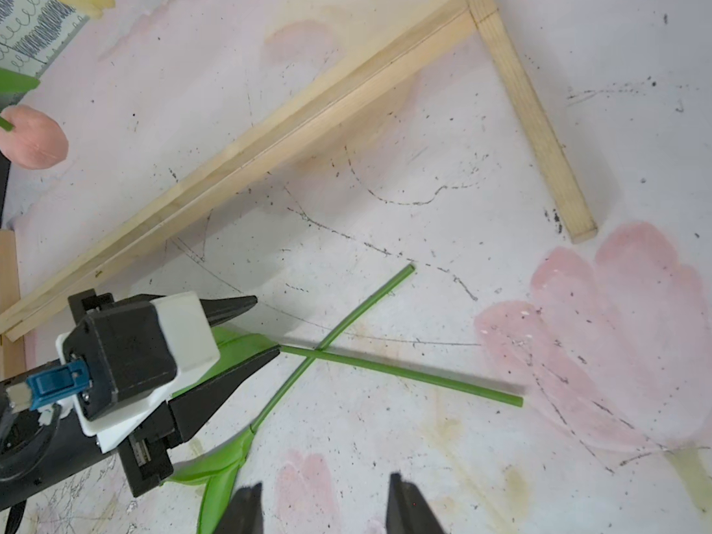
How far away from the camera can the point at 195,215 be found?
13.87 inches

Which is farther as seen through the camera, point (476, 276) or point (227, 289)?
point (227, 289)

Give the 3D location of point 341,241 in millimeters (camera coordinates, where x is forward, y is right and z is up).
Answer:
(305, -11, 17)

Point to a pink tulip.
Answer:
[34, 147]

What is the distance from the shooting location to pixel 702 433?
21.0 cm

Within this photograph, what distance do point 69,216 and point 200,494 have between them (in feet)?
1.097

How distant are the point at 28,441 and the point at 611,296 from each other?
292mm

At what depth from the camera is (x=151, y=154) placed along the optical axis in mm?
417

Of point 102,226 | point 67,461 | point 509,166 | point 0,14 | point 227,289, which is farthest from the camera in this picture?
point 0,14

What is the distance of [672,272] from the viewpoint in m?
0.220

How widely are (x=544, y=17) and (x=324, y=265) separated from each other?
192mm

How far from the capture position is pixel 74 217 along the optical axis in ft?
1.551

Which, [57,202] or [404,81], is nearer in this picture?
[404,81]

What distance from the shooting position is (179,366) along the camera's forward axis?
169 millimetres

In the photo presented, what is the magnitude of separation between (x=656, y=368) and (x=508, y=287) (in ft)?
0.242

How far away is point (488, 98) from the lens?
267 millimetres

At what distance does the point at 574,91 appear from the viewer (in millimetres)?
246

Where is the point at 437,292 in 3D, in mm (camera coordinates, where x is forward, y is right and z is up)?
(271, 48, -14)
